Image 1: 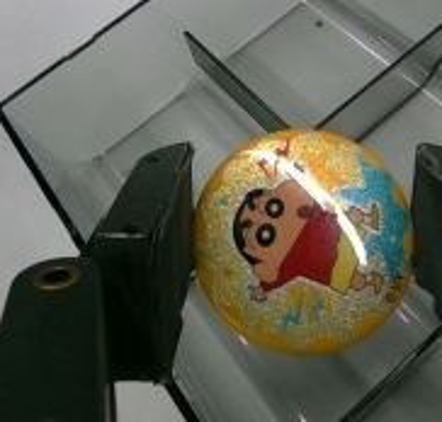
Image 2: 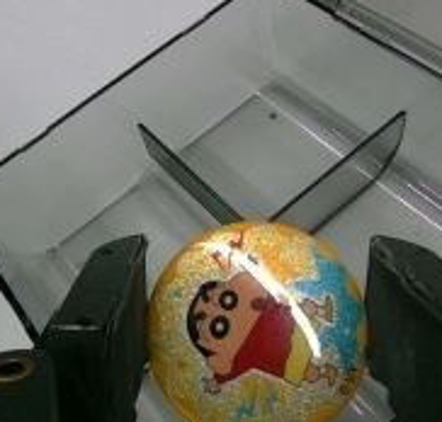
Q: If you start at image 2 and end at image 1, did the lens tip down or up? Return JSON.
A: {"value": "down"}
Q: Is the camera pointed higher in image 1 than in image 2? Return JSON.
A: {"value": "no"}
